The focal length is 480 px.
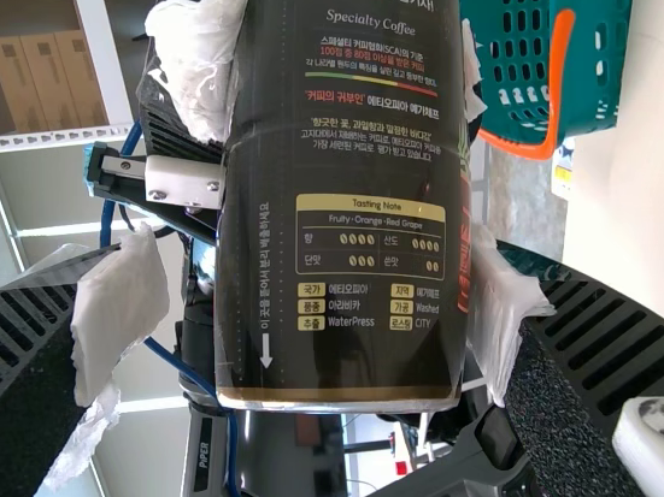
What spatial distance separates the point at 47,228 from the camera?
8.213 ft

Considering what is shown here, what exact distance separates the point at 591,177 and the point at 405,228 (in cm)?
69.2

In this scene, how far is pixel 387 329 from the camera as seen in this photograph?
96 millimetres

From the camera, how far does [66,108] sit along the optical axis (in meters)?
1.036

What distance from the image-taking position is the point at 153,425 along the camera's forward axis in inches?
119.67

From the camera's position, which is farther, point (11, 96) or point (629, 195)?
point (11, 96)

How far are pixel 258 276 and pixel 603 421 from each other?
0.218 feet

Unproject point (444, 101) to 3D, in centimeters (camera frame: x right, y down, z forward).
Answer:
(2.7, -3.5, 11.3)

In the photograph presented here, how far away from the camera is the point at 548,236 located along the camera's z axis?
197.0 centimetres

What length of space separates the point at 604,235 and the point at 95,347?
48.7 centimetres

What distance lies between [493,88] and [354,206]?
0.609 m

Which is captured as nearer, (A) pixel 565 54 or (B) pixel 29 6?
(A) pixel 565 54

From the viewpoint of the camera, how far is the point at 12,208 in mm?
2449

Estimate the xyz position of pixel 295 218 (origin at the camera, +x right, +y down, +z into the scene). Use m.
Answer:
(-0.008, -0.006, 0.099)

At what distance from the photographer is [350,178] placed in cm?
10.0

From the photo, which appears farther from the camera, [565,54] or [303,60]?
[565,54]

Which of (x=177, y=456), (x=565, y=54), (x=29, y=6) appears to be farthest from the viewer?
(x=177, y=456)

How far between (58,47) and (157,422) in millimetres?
2626

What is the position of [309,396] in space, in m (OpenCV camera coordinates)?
(-0.005, 0.029, 0.093)

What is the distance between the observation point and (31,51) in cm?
99.0

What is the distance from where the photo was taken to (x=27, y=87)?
1016 millimetres

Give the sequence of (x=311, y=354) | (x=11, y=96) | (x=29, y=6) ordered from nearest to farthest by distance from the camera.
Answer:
(x=311, y=354), (x=11, y=96), (x=29, y=6)

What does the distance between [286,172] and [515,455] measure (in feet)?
1.266
